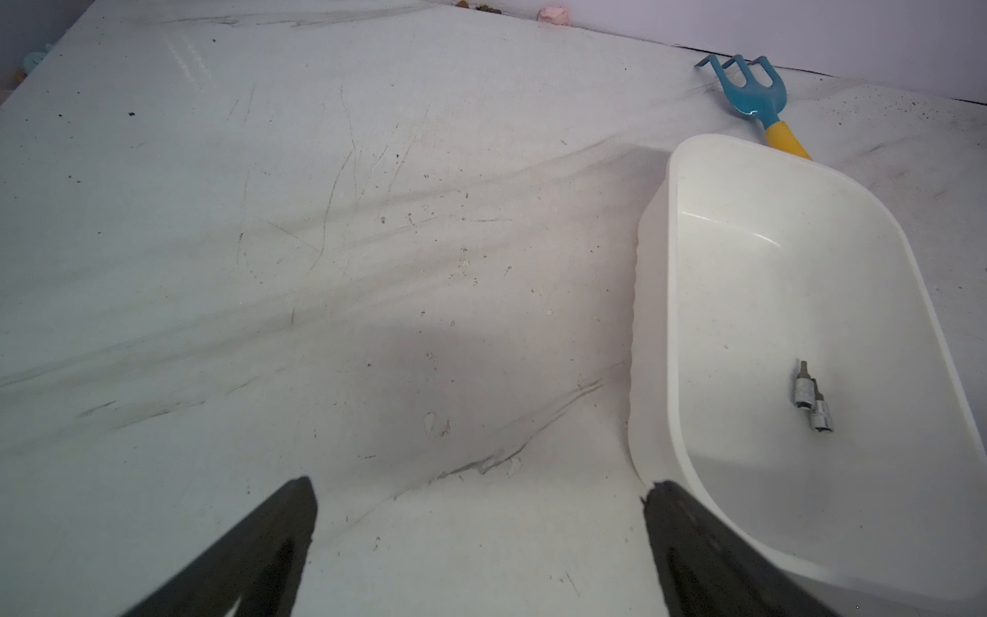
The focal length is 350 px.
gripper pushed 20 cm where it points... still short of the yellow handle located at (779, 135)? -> Yes
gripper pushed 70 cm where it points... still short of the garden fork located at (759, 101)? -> No
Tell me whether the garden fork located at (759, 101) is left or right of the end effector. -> right
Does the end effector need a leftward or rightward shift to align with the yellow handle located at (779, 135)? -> right
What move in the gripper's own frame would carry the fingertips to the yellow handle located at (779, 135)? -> 28.3 cm right, 7.3 cm up, 30.3 cm forward
